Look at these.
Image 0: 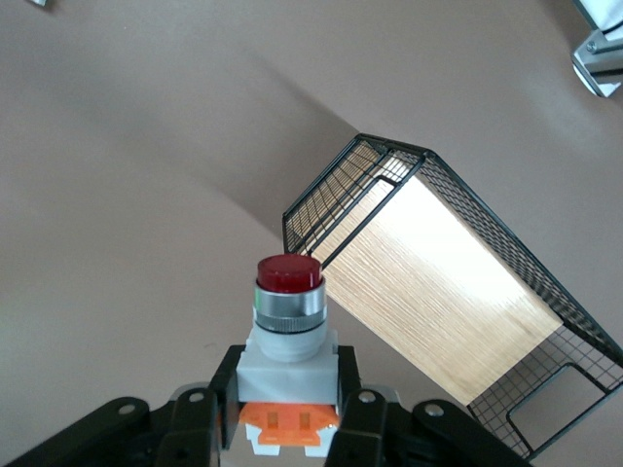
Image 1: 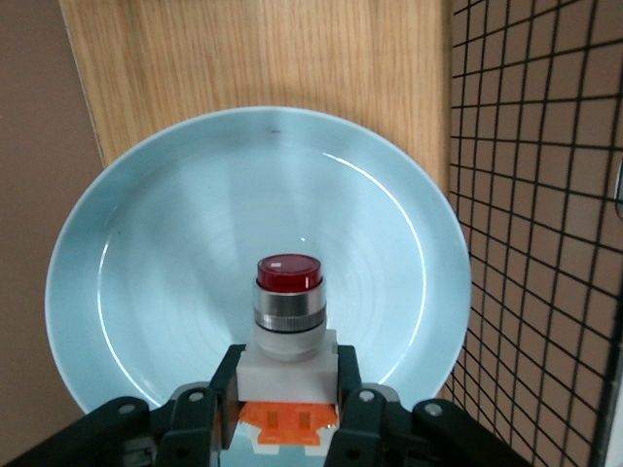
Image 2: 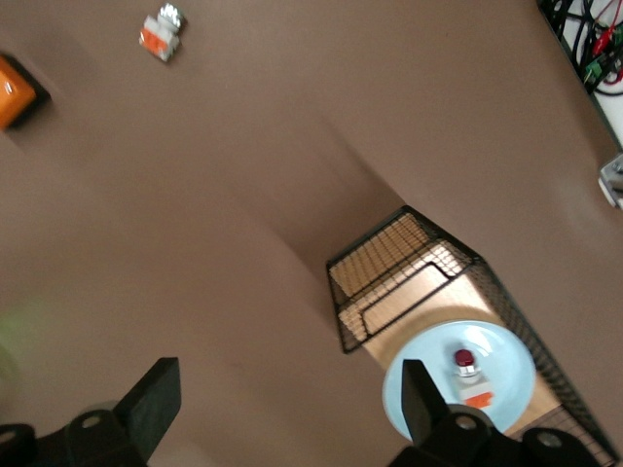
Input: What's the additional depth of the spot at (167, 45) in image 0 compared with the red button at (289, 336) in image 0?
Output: Around 32.0 cm deeper.
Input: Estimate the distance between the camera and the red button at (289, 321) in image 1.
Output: Roughly 13.4 cm from the viewpoint.
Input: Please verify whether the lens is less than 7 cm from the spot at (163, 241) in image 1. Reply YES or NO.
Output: NO
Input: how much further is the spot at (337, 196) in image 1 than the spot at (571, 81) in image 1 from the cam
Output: About 6.5 cm.
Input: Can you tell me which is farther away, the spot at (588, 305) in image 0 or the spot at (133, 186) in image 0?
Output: I think the spot at (588, 305) in image 0.
